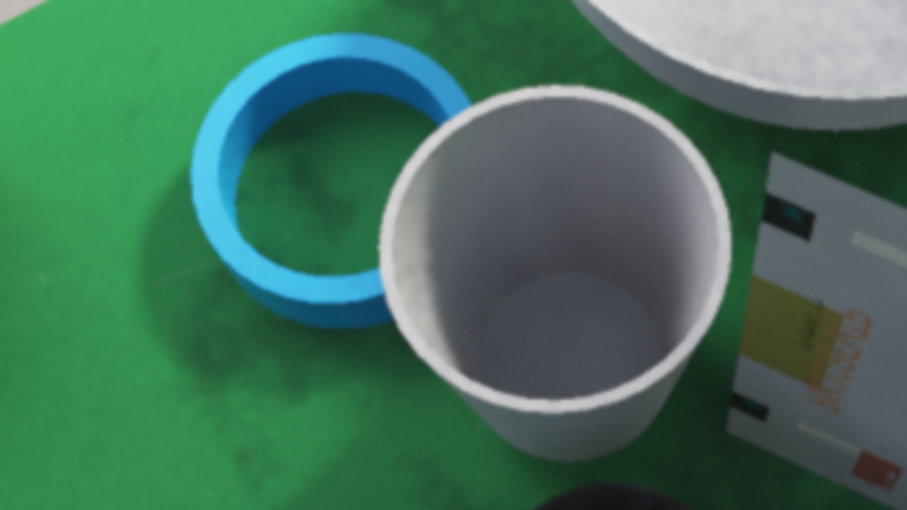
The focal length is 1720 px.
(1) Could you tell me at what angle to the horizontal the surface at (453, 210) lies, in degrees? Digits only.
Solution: 82
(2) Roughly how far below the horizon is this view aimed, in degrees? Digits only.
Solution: 67
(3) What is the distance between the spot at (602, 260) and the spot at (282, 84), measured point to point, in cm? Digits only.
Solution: 12.0
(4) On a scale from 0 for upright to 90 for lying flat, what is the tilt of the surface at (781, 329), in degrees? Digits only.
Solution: 0
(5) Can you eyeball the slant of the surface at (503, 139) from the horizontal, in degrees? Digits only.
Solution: 82
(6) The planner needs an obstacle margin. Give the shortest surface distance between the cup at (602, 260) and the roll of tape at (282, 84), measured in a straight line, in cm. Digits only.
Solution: 1.1
